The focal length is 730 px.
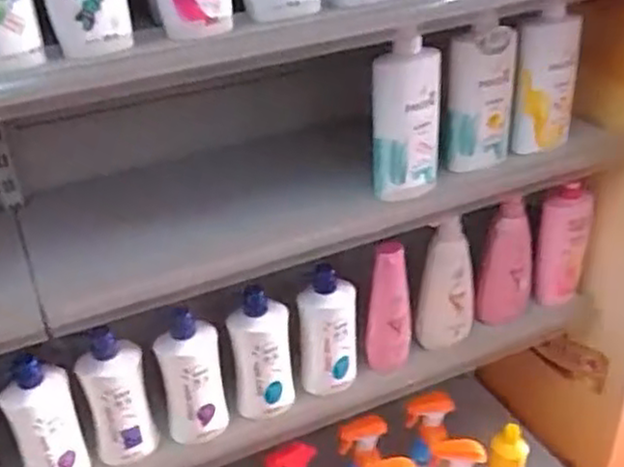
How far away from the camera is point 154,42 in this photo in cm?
77.5

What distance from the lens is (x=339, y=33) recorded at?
877 millimetres

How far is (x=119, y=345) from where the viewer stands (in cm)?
99.3

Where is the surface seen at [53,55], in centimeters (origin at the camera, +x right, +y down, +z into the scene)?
(-26.5, -18.3, 73.6)

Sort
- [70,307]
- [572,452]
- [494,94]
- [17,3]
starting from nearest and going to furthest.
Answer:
1. [17,3]
2. [70,307]
3. [494,94]
4. [572,452]

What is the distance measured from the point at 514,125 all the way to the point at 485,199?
13.2cm

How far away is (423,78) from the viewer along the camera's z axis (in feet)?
3.290

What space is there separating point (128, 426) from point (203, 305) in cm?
20.0

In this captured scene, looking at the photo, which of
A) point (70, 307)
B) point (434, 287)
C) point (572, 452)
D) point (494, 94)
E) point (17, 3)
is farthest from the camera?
point (572, 452)

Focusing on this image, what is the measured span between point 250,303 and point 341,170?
10.25 inches

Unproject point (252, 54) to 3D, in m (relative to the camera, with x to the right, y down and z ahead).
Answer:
(-0.067, -0.201, 0.815)

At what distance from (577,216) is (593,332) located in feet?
0.985

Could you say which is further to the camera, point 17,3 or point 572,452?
point 572,452

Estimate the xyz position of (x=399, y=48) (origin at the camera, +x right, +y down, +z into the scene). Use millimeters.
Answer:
(118, -250, 992)

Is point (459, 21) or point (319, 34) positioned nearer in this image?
point (319, 34)

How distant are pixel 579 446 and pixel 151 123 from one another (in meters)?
1.144

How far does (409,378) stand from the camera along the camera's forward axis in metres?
1.259

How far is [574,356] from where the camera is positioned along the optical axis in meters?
1.550

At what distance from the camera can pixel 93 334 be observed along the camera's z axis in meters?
0.956

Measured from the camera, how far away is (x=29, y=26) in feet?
2.324

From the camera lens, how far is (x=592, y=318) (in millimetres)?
1486

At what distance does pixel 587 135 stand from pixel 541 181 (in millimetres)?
131

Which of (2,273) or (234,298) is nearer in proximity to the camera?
(2,273)
